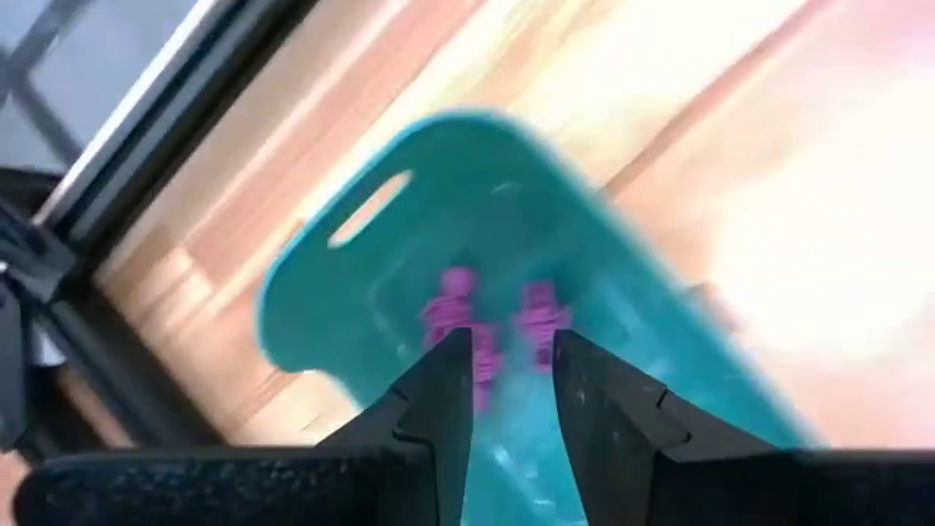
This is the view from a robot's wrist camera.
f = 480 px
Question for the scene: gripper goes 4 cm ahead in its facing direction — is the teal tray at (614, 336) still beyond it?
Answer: Yes
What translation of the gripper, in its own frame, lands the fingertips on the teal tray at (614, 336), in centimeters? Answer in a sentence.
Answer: Using the gripper's own axes, the move from the fingertips to the teal tray at (614, 336) is 4.3 cm right, 2.9 cm down and 6.1 cm forward.
